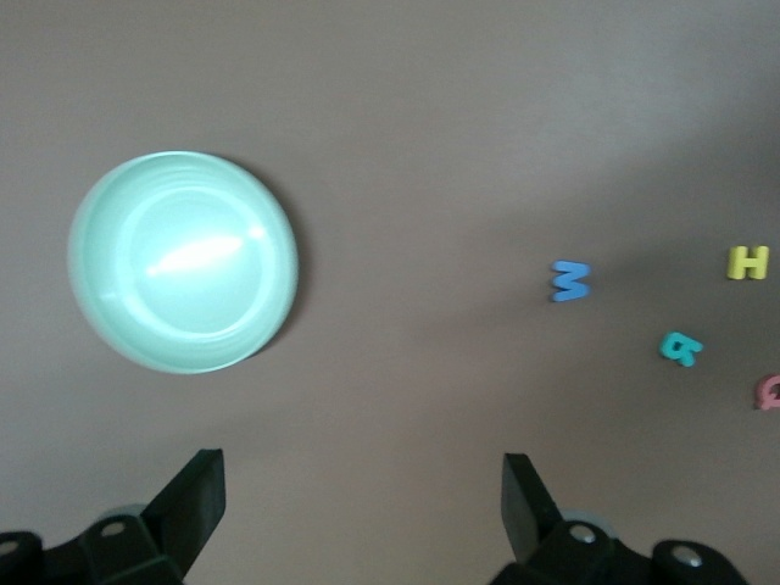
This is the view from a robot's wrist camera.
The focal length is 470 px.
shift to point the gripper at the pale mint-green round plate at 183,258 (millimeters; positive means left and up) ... (187, 74)
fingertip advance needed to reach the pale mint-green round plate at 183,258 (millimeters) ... 284
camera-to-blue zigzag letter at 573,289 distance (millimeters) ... 450
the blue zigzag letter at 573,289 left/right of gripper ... right
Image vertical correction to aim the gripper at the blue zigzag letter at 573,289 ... up
